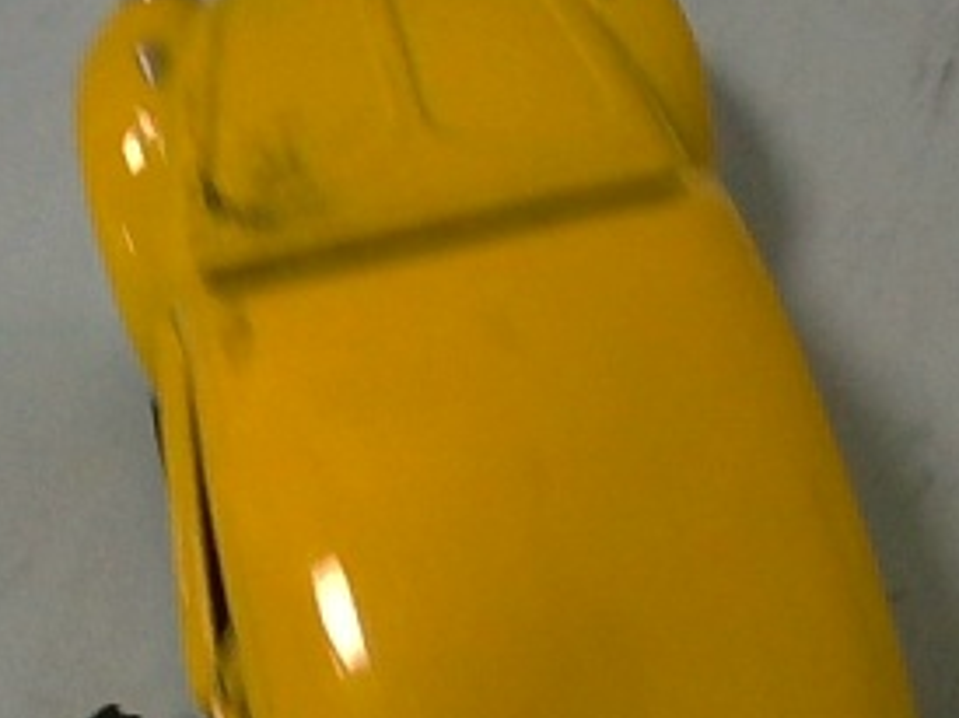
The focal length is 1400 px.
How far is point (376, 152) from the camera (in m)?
0.092
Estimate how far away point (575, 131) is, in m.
0.094
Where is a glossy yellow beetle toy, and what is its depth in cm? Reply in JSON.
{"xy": [530, 618], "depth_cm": 8.0}
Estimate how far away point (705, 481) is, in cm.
8.5
